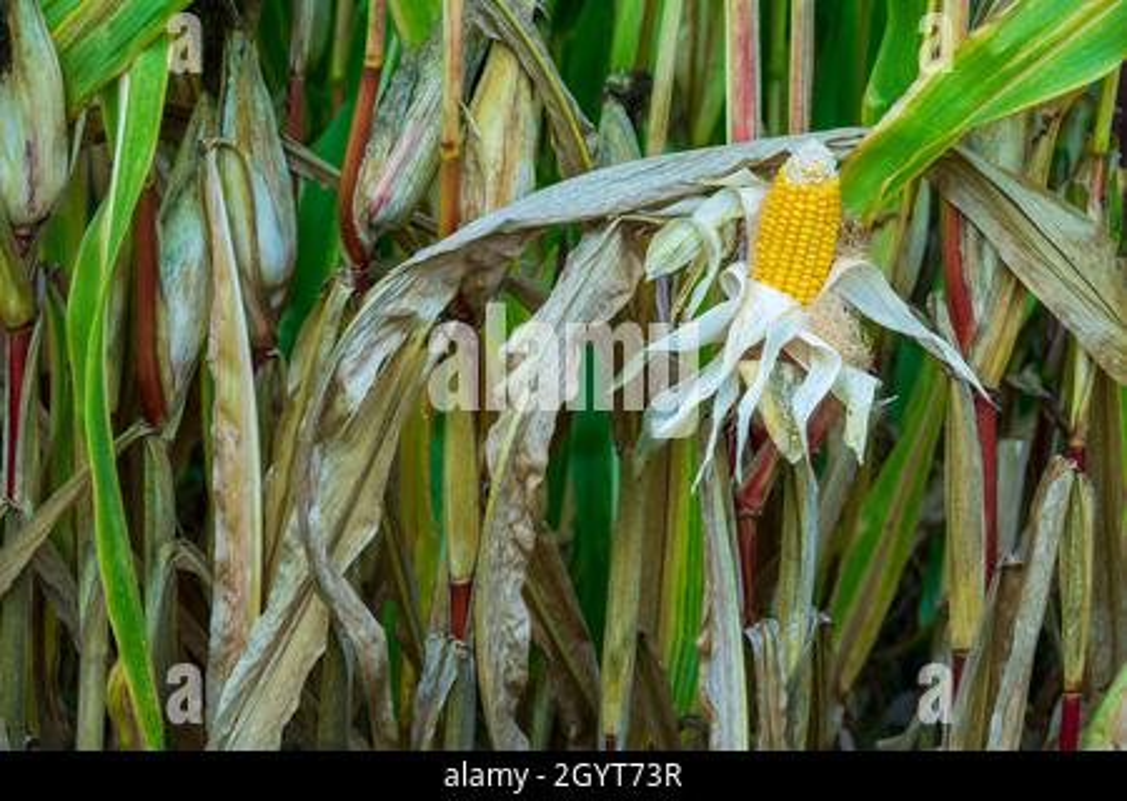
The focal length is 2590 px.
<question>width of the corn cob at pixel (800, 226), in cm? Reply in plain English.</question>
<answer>The width of the corn cob at pixel (800, 226) is 4.6cm.</answer>
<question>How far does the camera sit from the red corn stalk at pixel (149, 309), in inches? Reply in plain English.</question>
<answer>The depth of the red corn stalk at pixel (149, 309) is 67.0in.</answer>
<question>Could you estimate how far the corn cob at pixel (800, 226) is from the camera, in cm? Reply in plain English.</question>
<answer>From the viewpoint of this photo, the corn cob at pixel (800, 226) is 154.8cm away.</answer>
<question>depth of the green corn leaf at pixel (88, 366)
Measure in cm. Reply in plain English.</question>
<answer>Seen from the camera, the green corn leaf at pixel (88, 366) lies at a depth of 161.5cm.</answer>
